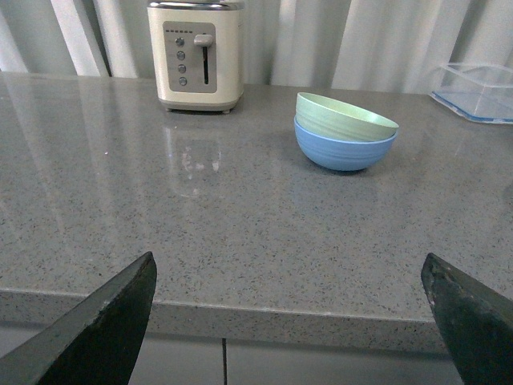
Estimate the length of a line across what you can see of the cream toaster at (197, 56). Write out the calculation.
Physical size ≈ 15.1 cm
Edge pixels: (153, 56), (242, 56)
Size in pixels = 242 − 153 = 89 px
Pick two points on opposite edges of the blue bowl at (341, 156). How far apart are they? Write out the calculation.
Physical size ≈ 11.1 cm
Edge pixels: (298, 142), (386, 153)
Size in pixels = √((386 − 298)² + (153 − 142)²) = 89 px
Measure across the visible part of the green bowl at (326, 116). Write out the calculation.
Physical size ≈ 12.1 cm
Edge pixels: (296, 108), (390, 136)
Size in pixels = √((390 − 296)² + (136 − 108)²) = 98 px
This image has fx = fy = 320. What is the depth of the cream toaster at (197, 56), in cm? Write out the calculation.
Distance from the camera = focal length × physical size / size in pixels = 320 × 15.1 / 89 = 54.3 cm
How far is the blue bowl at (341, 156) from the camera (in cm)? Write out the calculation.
Distance from the camera = focal length × physical size / size in pixels = 320 × 11.1 / 89 = 39.9 cm
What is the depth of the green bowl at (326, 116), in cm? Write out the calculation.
Distance from the camera = focal length × physical size / size in pixels = 320 × 12.1 / 98 = 39.5 cm
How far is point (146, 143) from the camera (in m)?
0.478
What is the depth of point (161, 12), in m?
0.493
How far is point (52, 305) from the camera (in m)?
0.246
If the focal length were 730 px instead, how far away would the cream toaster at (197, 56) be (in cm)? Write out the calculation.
Distance from the camera = focal length × physical size / size in pixels = 730 × 15.1 / 89 = 123.9 cm
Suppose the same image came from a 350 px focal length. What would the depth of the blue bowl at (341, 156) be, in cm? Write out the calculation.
Distance from the camera = focal length × physical size / size in pixels = 350 × 11.1 / 89 = 43.7 cm
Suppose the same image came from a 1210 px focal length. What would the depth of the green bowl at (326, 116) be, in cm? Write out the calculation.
Distance from the camera = focal length × physical size / size in pixels = 1210 × 12.1 / 98 = 149.4 cm
